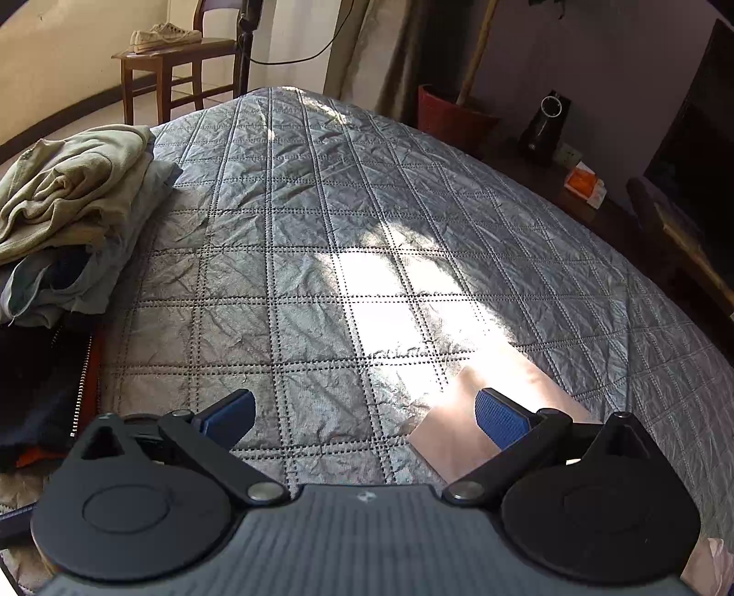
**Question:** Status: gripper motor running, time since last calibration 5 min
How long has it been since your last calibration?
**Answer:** 5 minutes

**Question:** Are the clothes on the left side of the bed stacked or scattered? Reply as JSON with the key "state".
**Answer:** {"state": "stacked"}

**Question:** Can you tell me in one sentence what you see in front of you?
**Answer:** I see a bed with a quilted cover, a pile of clothes on the left and a flat pink item near my gripper, with a chair, a potted plant and a dark screen in the background.

**Question:** How much more distant from the viewpoint is the spot at [160, 204] than the point @ [464, 431] in millimeters? Reply in plain English.
**Answer:** 68 mm farther.

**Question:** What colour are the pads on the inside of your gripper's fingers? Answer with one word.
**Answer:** Blue

**Question:** hey which is further back, the spot at [418, 457] or the spot at [224, 65]
Reply in plain English.
**Answer:** That would be the spot at [224, 65].

